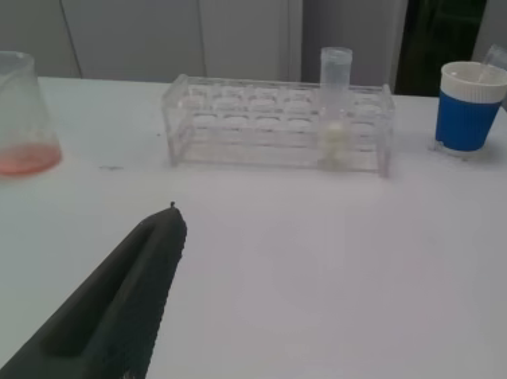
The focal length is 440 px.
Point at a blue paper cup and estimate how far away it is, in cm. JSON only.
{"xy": [474, 85], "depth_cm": 46.0}
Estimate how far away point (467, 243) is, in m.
0.390
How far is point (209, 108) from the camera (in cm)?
47.2
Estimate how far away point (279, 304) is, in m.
0.327
